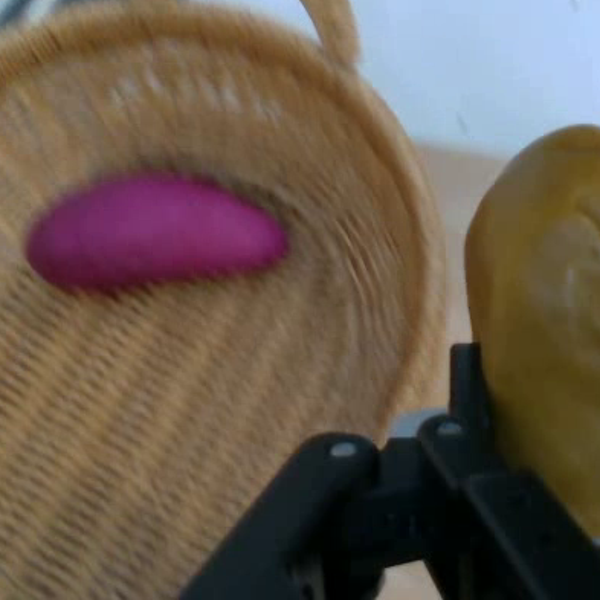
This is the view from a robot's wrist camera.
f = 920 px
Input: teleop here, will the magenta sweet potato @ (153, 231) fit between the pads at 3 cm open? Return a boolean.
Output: false
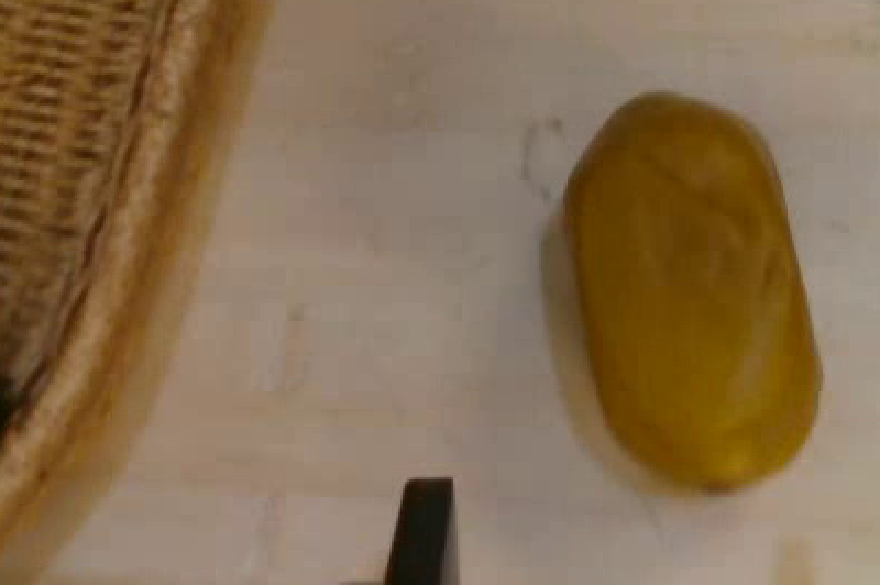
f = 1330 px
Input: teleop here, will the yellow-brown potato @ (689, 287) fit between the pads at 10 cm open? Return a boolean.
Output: true
